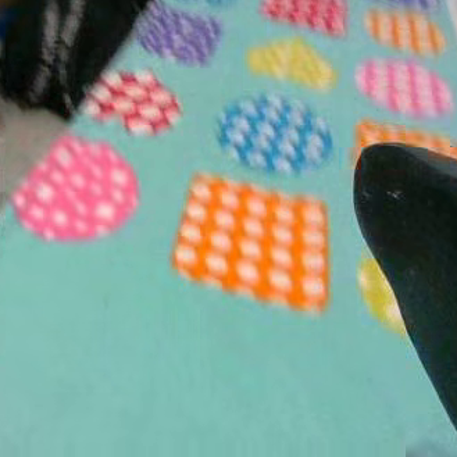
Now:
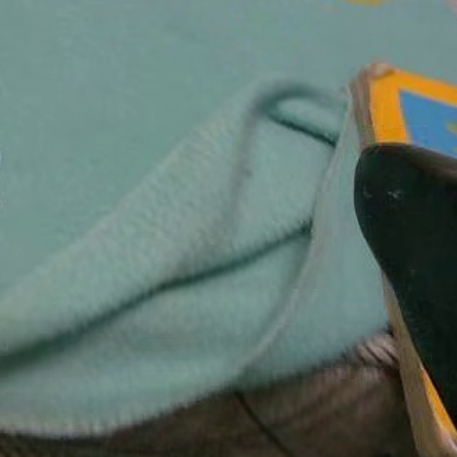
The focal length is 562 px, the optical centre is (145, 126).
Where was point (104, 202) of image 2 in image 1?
out of view
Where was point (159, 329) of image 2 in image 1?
out of view
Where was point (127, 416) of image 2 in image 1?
out of view
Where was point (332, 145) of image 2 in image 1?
out of view
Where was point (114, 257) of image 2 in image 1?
out of view
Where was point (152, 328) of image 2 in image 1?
out of view
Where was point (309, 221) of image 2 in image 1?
out of view
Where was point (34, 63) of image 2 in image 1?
[250, 395]
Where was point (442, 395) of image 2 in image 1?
on the gripper
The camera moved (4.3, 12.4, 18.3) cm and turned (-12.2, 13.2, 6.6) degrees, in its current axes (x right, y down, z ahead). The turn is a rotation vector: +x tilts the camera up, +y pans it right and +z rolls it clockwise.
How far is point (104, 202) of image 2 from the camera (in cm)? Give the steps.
Match in image 1: out of view, so can't triangulate
Depth by eye ≈ 19.9 cm
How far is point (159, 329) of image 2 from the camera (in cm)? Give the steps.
Match in image 1: out of view, so can't triangulate
Depth by eye ≈ 17.2 cm
